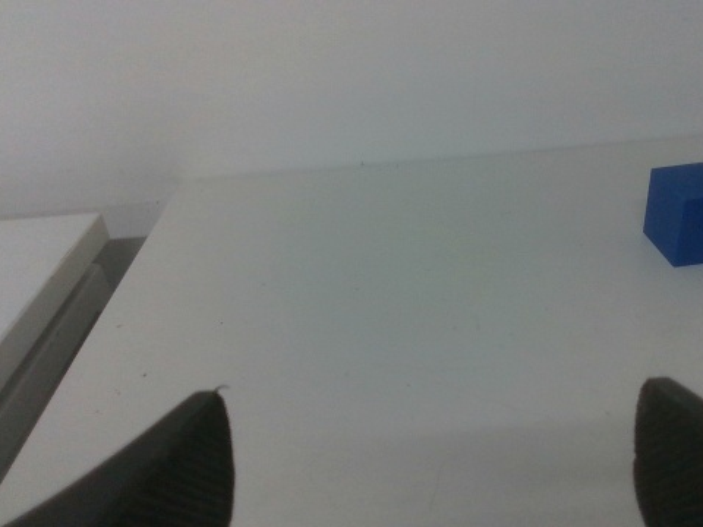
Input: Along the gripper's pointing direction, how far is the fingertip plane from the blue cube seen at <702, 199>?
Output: 294 millimeters more.
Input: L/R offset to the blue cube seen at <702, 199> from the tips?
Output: 174 millimeters right.
